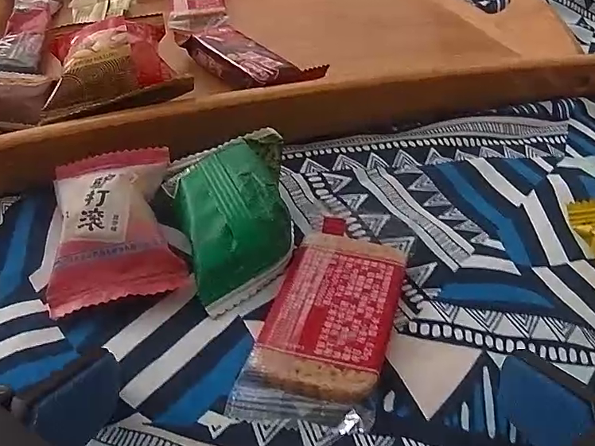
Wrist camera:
If the picture were rotated 90 degrees to the left, would the green packet seen at [231, 218] sit below or above the pink-and-white packet seen at [106, 224]?
Above.
Does nudging the red biscuit pack toward the left edge of the picture mean closing in on the pink-and-white packet seen at [106, 224] sideways?
Yes.
When the red biscuit pack is pulled away from the green packet seen at [231, 218], which side of the red biscuit pack goes last, right or left?
Left.
